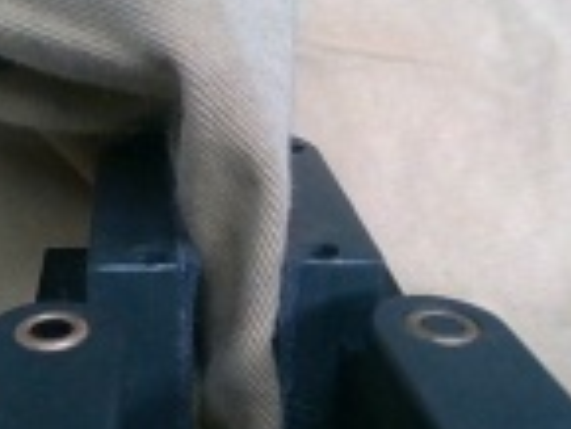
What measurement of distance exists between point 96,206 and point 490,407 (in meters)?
0.045

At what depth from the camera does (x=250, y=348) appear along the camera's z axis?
0.280 feet

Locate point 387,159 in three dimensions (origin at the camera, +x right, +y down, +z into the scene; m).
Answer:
(0.013, -0.007, 0.121)

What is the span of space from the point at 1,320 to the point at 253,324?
2.5cm

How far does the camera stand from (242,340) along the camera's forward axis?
85 mm

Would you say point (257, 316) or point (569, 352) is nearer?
point (257, 316)

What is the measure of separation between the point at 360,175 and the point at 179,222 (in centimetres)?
3.6

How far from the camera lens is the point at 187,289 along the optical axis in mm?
84

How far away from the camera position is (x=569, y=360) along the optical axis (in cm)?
12.1

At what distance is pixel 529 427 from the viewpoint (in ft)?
0.224

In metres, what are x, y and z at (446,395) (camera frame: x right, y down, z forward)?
(0.013, 0.015, 0.071)

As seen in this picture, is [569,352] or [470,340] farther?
[569,352]

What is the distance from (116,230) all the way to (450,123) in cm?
5.7

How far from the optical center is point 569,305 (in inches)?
4.86

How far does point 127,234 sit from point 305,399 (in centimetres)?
2.5

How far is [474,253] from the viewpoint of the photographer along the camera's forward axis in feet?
0.396

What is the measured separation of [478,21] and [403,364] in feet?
0.236

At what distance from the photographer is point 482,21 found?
13.2cm

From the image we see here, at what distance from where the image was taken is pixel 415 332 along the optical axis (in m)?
0.080

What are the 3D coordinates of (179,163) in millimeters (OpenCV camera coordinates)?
(-11, -5, 89)
